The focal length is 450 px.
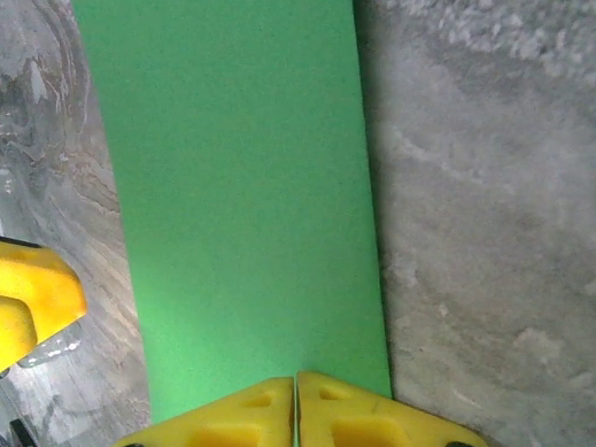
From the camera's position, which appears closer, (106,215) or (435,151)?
(435,151)

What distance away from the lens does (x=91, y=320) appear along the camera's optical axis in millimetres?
207

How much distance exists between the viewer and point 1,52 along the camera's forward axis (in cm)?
22.9

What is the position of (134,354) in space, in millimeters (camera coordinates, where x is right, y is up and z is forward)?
(-63, -51, 173)

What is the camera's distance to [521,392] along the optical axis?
0.061 meters

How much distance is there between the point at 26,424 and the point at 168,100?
50.1 centimetres

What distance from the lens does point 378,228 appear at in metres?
0.074

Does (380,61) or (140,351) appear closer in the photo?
(380,61)

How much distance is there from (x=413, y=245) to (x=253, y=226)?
3.8 centimetres

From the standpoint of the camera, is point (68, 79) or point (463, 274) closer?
point (463, 274)

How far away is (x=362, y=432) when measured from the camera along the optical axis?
72mm

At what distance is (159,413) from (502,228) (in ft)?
0.455

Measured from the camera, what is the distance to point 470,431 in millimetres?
67

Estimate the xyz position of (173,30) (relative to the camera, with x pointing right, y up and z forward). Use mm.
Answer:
(-29, 45, 103)

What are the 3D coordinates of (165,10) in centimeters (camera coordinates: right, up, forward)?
(-3.1, 5.0, 10.4)

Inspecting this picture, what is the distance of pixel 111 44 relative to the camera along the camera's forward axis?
130 millimetres

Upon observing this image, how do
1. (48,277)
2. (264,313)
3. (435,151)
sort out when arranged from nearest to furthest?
(435,151)
(264,313)
(48,277)

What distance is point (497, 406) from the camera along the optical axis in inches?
2.54

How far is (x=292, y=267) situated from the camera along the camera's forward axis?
8.8 centimetres

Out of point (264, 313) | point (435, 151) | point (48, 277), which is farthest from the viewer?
point (48, 277)

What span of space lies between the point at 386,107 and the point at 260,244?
1.59 inches

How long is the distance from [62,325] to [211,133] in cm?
10.1
